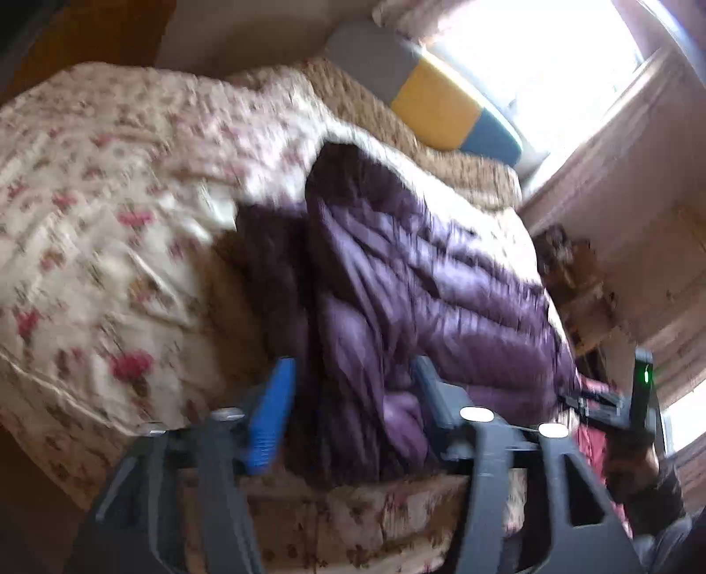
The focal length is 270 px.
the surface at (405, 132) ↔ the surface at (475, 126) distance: 0.392 meters
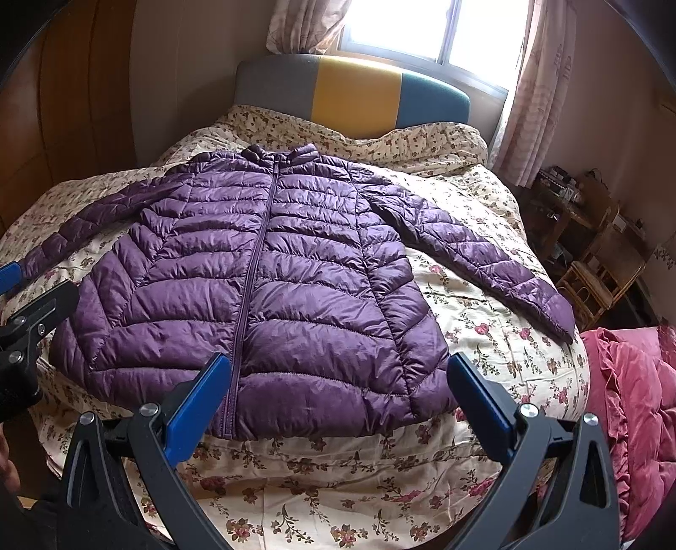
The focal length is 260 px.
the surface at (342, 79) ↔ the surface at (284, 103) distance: 0.275 meters
